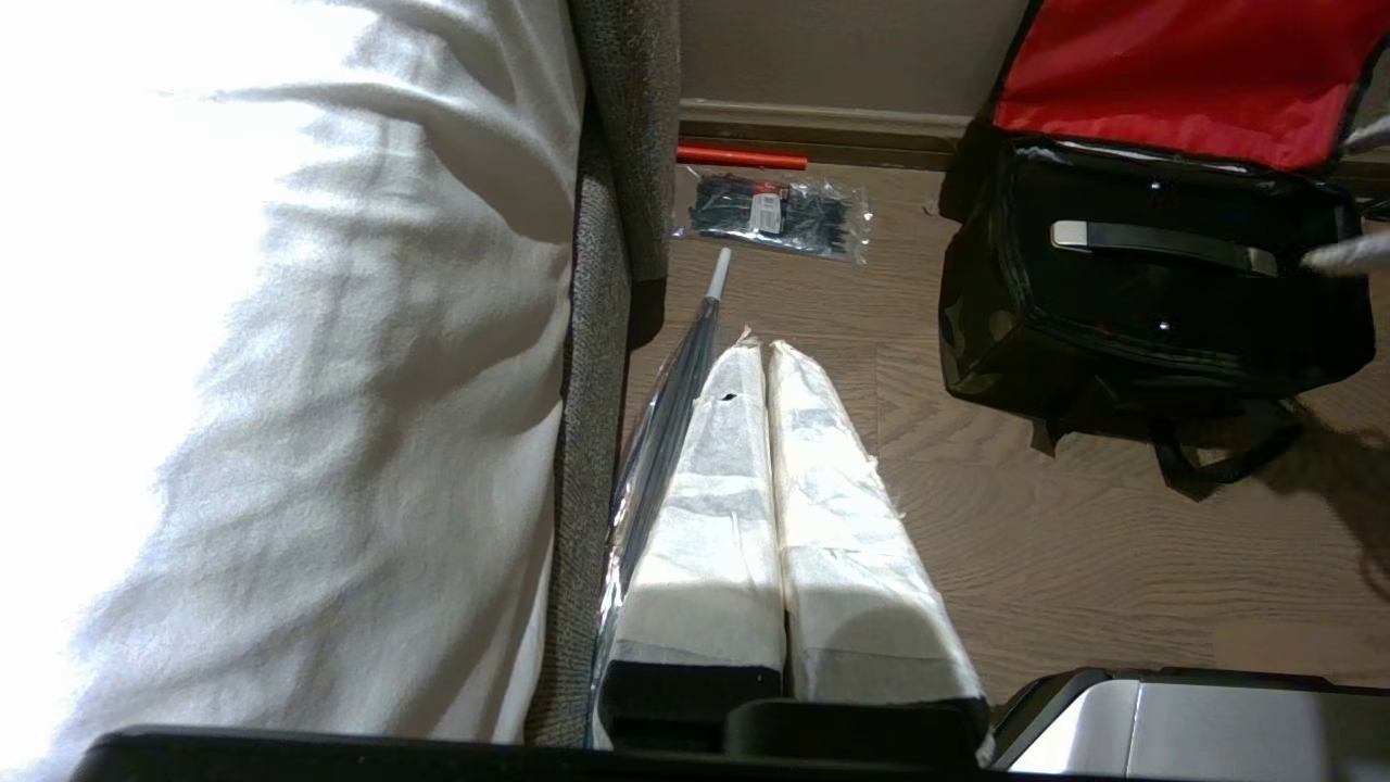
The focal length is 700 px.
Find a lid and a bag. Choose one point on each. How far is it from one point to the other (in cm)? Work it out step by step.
Lid: at (1203, 77), depth ≈ 64.6 cm
Bag: at (1141, 202), depth ≈ 66.8 cm
Difference in the image plane ≈ 12.1 cm
Depth difference = 66.8 − 64.6 = 2.2 cm
Distance = √(difference in the image plane² + depth difference²) = √(12.1² + 2.2²) = 12.3 cm
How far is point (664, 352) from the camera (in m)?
0.791
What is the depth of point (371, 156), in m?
0.200
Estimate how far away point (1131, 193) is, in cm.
67.1
